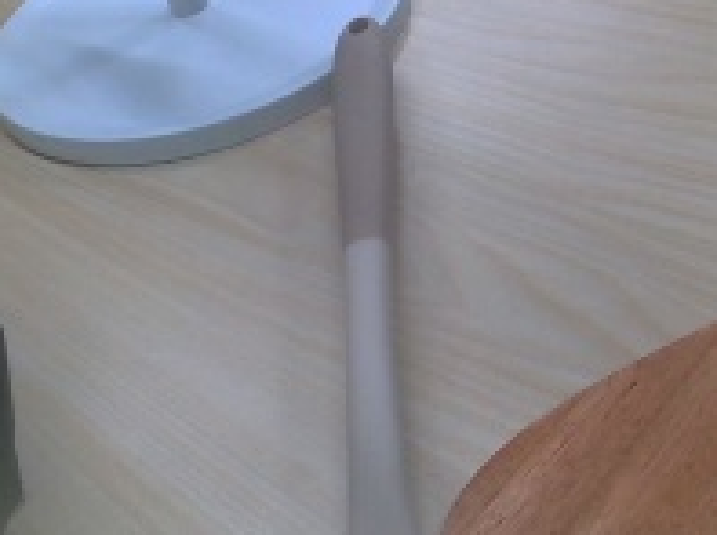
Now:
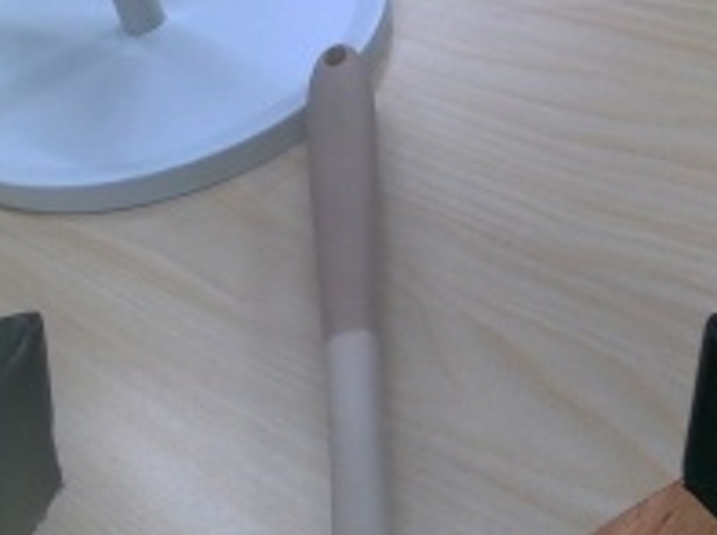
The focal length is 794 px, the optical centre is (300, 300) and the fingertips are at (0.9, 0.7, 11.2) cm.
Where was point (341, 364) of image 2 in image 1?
[357, 272]
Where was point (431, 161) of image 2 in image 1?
[442, 116]
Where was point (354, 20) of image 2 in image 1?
out of view
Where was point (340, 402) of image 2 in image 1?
[356, 301]
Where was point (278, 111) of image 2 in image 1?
[307, 75]
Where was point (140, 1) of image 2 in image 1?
out of view
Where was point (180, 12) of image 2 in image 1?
out of view
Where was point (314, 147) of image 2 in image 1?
[338, 103]
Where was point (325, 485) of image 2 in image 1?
[341, 370]
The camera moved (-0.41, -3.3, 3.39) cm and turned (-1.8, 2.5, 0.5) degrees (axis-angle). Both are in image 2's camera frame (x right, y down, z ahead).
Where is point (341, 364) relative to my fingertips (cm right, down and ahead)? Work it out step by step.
Match in image 1: (357, 272)
Lens distortion: small
With the camera's turn undone = (357, 272) rotated by (1.8, -2.5, -0.5) degrees = (322, 247)
Shift in y = 247 - 364 = -117 px
Pixels from centre = 247 - 300 = -53 px
Depth = (focal length · move down - pixels from centre · move ahead) / shift = (794 · (-3.3) - (-53) · 3.39) / (-117) = (-2620.2 - (-179.67)) / (-117) = -2440.53 / (-117) = 20.9 cm
Right of the camera = (x - centre x) · depth / focal length = (341 - 300) · 20.9 / 794 = 1.1 cm
Down from the camera = (y - centre y) · depth / focal length = (364 - 300) · 20.9 / 794 = 1.7 cm
Offset = (right, down, depth) - fingertips = (1.1, 1.7, 20.9) - (0.9, 0.7, 11.2) = (0.2, 1.0, 9.7) cm
Between the fingers? no
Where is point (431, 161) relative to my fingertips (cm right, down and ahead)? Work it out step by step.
Match in image 1: (442, 116)
Lens distortion: small
With the camera's turn undone = (442, 116) rotated by (1.8, -2.5, -0.5) degrees = (406, 90)
Shift in y = 90 - 161 = -71 px
Pixels from centre = 90 - 300 = -210 px
Depth = (focal length · move down - pixels from centre · move ahead) / shift = (794 · (-3.3) - (-210) · 3.39) / (-71) = (-2620.2 - (-711.9)) / (-71) = -1908.3 / (-71) = 26.9 cm
Right of the camera = (x - centre x) · depth / focal length = (431 - 300) · 26.9 / 794 = 4.4 cm
Down from the camera = (y - centre y) · depth / focal length = (161 - 300) · 26.9 / 794 = -4.7 cm
Offset = (right, down, depth) - fingertips = (4.4, -4.7, 26.9) - (0.9, 0.7, 11.2) = (3.5, -5.4, 15.7) cm
Between the fingers? no
